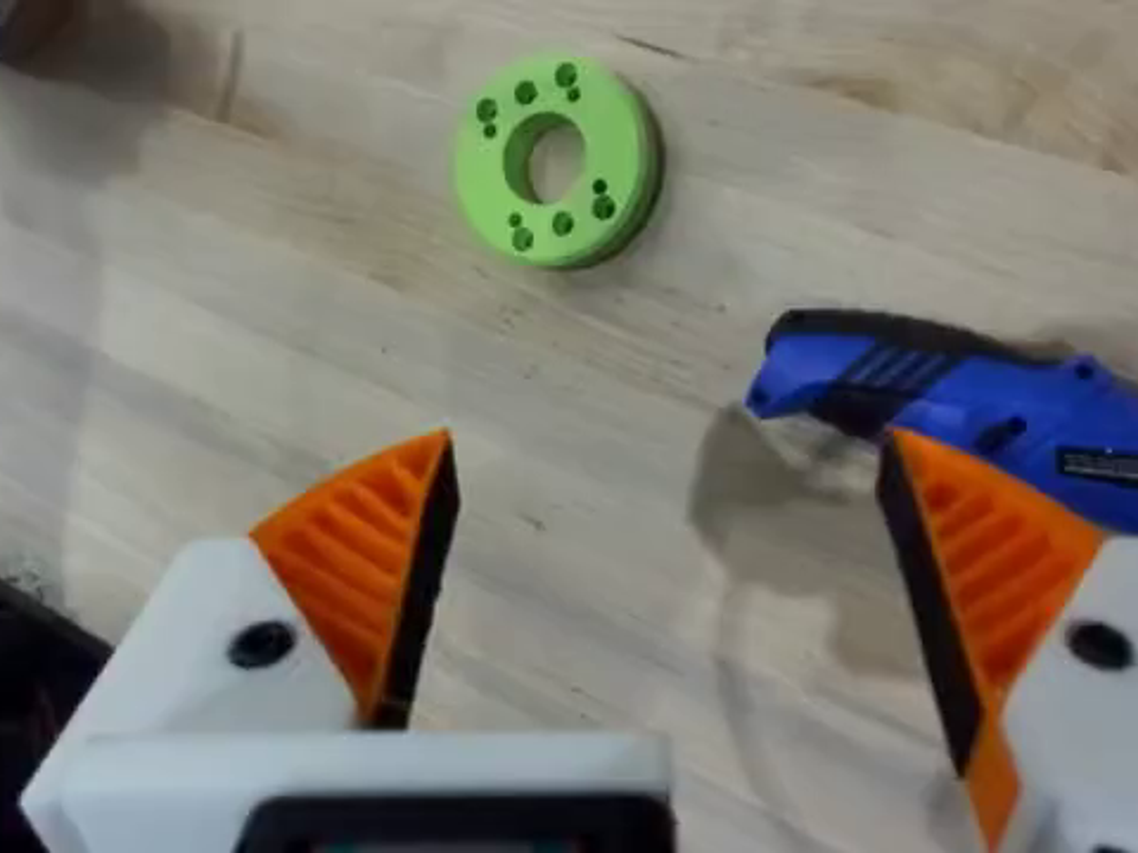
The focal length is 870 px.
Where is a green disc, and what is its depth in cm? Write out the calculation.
Position in the image: (555, 91)
Endpoints: (557, 55), (557, 266)
Size in pixels = 266 - 55 = 211 px
Real size ≈ 8.6 cm
Distance from the camera = focal length · real size / size in pixels = 870 · 8.6 / 211 = 35.5 cm
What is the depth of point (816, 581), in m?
0.351
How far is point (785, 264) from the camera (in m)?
0.350
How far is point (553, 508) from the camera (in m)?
0.387
